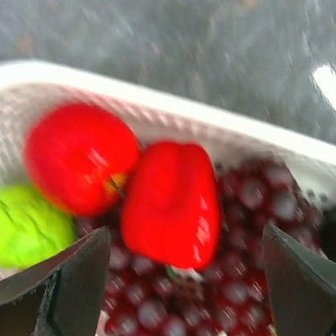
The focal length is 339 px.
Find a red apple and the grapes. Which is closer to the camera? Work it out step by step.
Red apple: pixel (77, 158), depth ≈ 21.6 cm
Grapes: pixel (168, 313), depth ≈ 25.6 cm
Comparison: 21.6 < 25.6
Closer to the camera: red apple
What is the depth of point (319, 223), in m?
0.27
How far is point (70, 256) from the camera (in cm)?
10.7
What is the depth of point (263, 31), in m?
0.27
